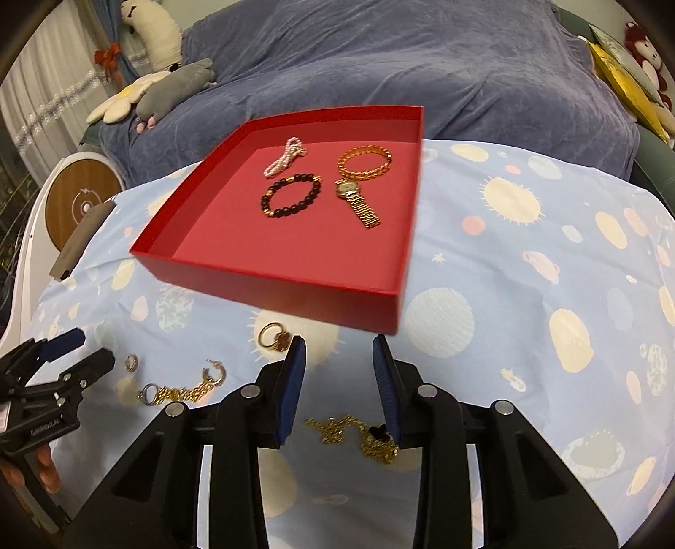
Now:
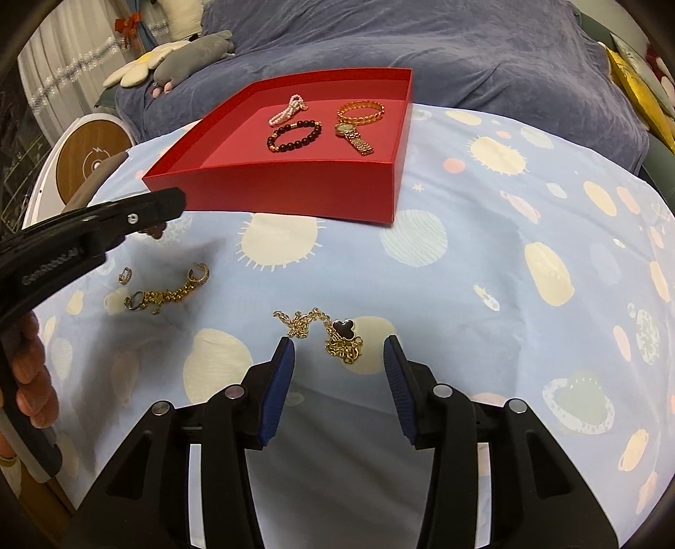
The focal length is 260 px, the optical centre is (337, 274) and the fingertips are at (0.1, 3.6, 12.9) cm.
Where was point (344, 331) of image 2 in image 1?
[379, 434]
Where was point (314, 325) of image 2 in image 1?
[348, 431]
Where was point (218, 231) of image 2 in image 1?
[226, 322]
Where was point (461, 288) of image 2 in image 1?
[490, 374]
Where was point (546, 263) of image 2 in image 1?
[569, 331]
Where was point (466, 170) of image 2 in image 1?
[486, 230]
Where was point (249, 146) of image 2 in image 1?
[243, 205]
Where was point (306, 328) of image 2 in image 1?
[342, 435]
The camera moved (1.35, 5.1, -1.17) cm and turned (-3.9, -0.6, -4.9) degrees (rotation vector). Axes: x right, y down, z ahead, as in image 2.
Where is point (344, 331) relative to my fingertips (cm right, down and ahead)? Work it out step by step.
Match in image 1: (379, 434)
Lens distortion: too large to triangulate
Depth by eye: about 14.0 cm
Right of the camera = (x - centre x) * depth / focal length = (344 - 337) * 14.0 / 260 = 0.4 cm
Down from the camera = (y - centre y) * depth / focal length = (331 - 274) * 14.0 / 260 = 3.1 cm
From the fingertips = (right, down, depth) - fingertips = (0.4, 3.1, 14.0) - (0.1, 3.6, 12.9) = (0.3, -0.5, 1.1) cm
Between the fingers? maybe
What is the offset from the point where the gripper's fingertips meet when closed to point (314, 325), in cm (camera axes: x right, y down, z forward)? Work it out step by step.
Match in image 1: (348, 431)
Lens distortion: too large to triangulate
Depth by eye: about 14.4 cm
Right of the camera = (x - centre x) * depth / focal length = (314 - 337) * 14.4 / 260 = -1.3 cm
Down from the camera = (y - centre y) * depth / focal length = (325 - 274) * 14.4 / 260 = 2.8 cm
From the fingertips = (right, down, depth) - fingertips = (-1.3, 2.8, 14.4) - (0.1, 3.6, 12.9) = (-1.4, -0.8, 1.5) cm
Between the fingers? no
